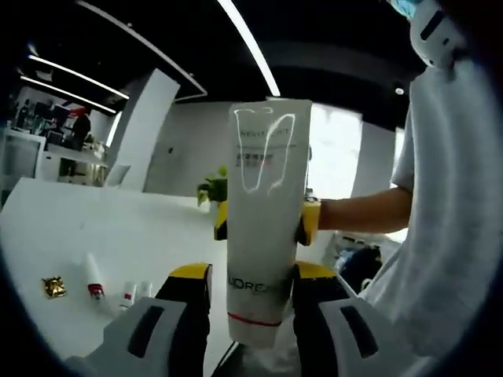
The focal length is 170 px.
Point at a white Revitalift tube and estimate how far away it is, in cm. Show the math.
Pixel: (268, 165)
Edge pixels: (227, 222), (298, 224)
Span in the image = sqrt((298 - 227)**2 + (224 - 222)**2) = 71 px
True span ~ 4.0 cm
Depth = focal length * true span / span in the image = 170 * 4.0 / 71 = 9.6 cm
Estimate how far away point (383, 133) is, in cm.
206.8
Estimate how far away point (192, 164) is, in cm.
298.3
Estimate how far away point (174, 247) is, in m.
0.548
